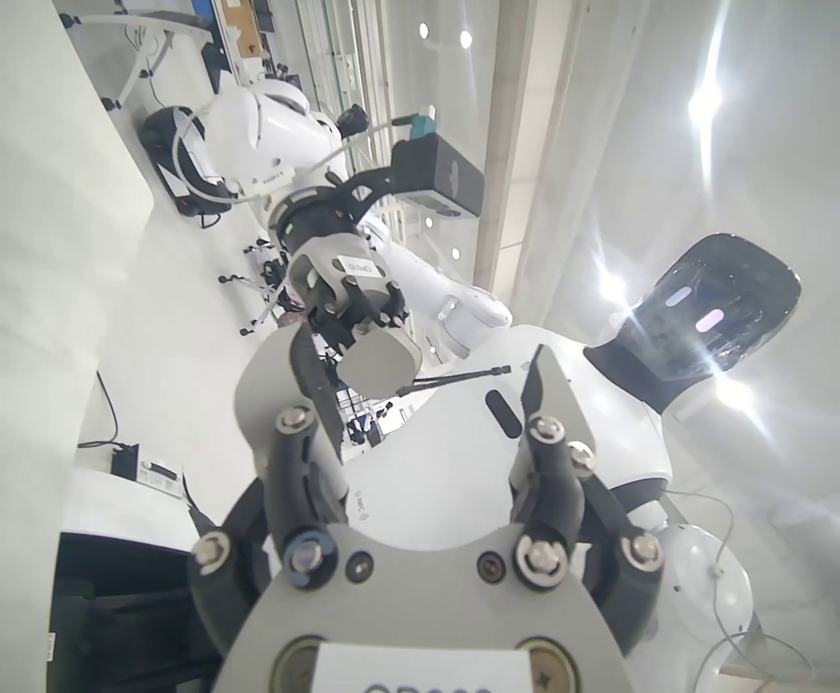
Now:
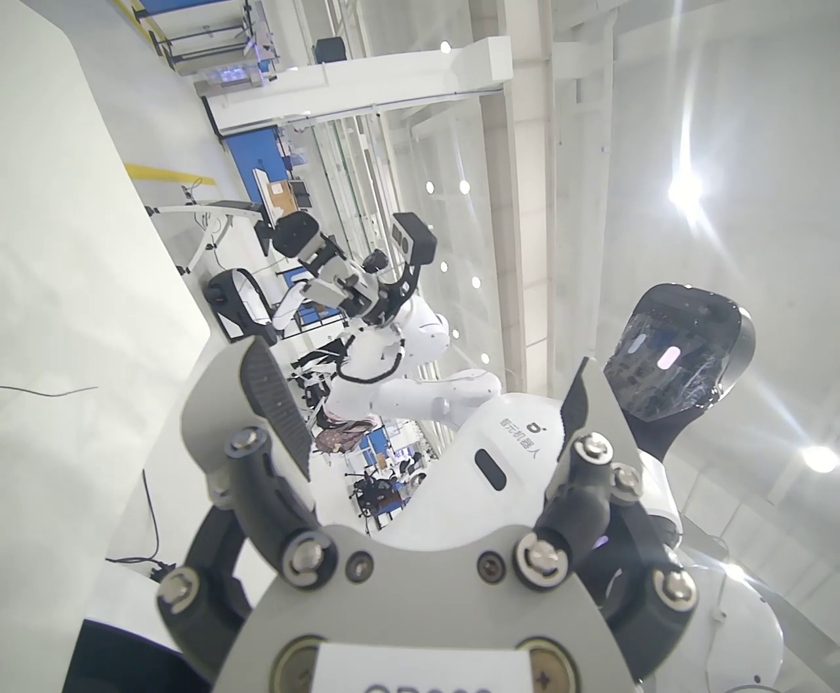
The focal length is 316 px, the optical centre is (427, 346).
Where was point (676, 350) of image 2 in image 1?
[719, 314]
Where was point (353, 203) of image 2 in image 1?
[325, 36]
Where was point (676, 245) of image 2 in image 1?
[679, 166]
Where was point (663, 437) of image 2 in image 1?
[668, 396]
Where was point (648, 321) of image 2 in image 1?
[699, 274]
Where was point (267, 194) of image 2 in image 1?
[220, 7]
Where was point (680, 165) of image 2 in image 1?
[704, 77]
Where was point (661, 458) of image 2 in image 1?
[661, 413]
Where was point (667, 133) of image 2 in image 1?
[705, 35]
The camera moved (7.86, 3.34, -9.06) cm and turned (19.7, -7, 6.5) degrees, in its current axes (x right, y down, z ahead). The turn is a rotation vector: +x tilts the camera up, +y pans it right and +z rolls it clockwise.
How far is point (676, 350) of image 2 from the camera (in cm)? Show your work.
Match in image 1: (719, 314)
Lens distortion: too large to triangulate
Depth ≈ 44.0 cm
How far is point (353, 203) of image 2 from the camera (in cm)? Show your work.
Match in image 1: (325, 36)
Lens distortion: too large to triangulate
Depth ≈ 626.3 cm
